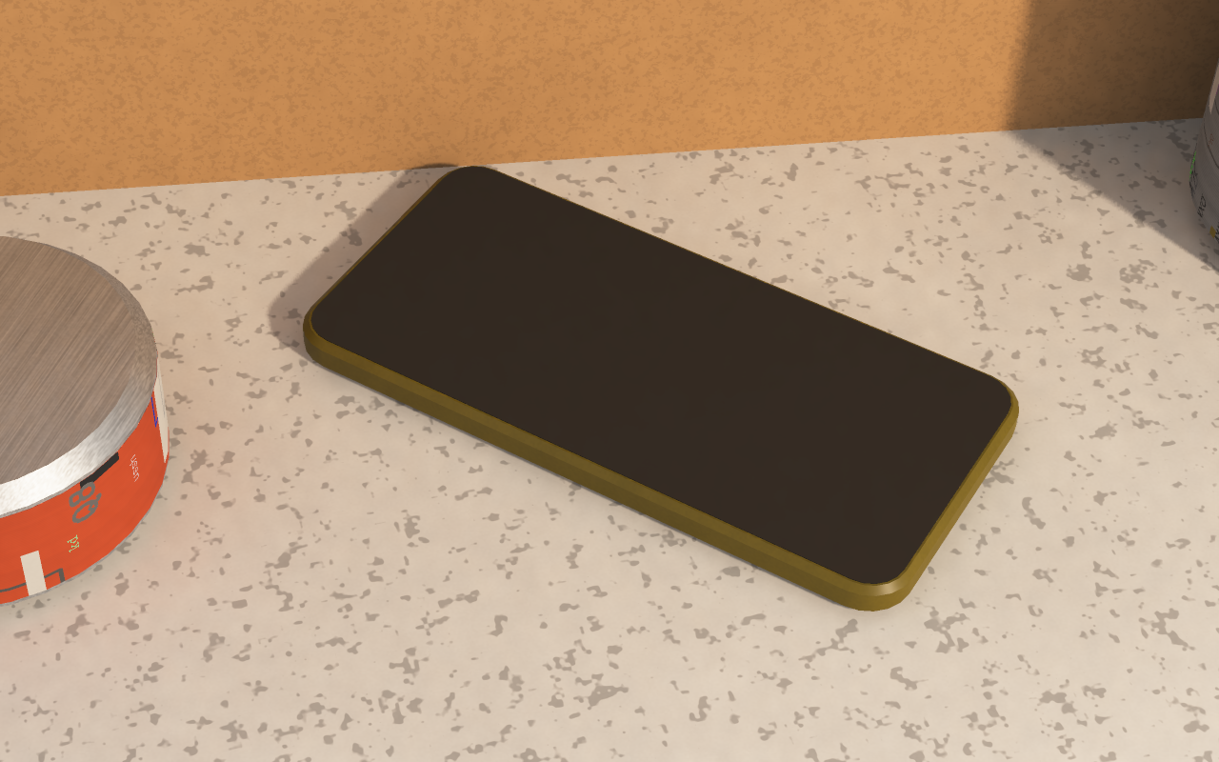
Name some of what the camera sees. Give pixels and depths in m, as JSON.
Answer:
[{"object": "phone", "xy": [669, 383], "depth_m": 0.541}]

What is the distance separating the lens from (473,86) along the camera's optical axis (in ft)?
1.922

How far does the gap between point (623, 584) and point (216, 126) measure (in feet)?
0.527

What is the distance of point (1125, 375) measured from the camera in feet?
1.833

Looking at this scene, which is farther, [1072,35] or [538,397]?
[1072,35]

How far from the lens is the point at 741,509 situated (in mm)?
515

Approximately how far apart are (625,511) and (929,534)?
6.6 cm

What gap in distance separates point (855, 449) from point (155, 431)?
0.150 metres

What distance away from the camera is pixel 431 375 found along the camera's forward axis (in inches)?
21.27

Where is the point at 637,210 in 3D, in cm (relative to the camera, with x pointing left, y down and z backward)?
(-0.7, -4.2, -59.4)

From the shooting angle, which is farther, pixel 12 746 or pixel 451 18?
pixel 451 18

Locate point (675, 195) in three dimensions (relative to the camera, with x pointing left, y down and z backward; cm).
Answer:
(-1.6, -4.6, -59.8)

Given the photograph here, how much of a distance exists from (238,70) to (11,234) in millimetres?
68

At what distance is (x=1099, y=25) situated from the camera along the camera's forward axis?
59.9 cm

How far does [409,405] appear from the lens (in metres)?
0.543

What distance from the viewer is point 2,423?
0.489 m

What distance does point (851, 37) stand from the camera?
0.591 m

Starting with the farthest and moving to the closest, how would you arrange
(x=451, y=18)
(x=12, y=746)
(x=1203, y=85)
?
(x=1203, y=85) > (x=451, y=18) > (x=12, y=746)
